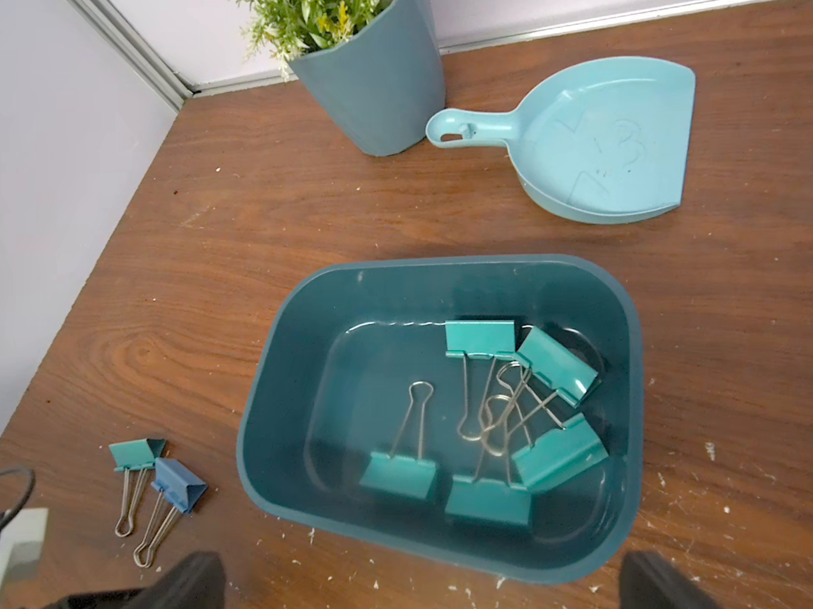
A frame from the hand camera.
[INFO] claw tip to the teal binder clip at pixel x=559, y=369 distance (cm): 21.1
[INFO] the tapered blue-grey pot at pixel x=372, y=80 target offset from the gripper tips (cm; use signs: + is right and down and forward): [-2.2, -10.4, 34.3]
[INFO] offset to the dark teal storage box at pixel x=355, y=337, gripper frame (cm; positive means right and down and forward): [-3.6, 8.0, 26.3]
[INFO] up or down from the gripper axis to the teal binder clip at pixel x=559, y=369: down
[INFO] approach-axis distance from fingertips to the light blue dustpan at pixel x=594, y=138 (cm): 31.6
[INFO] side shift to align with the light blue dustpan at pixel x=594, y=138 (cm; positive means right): 15.8
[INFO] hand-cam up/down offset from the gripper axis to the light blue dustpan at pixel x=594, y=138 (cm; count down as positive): -6.4
